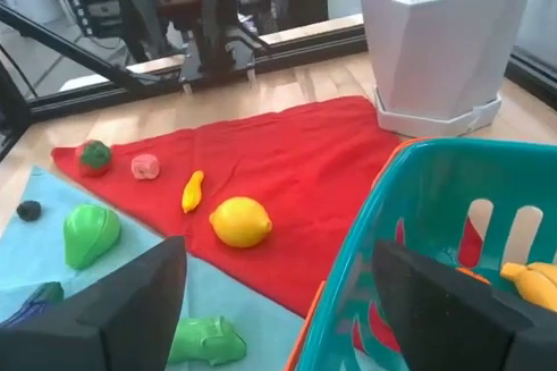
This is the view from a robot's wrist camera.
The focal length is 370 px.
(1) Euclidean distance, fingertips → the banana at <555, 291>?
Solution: 193 millimeters
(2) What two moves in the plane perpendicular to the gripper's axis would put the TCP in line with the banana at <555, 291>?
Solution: right 164 millimeters and down 63 millimeters
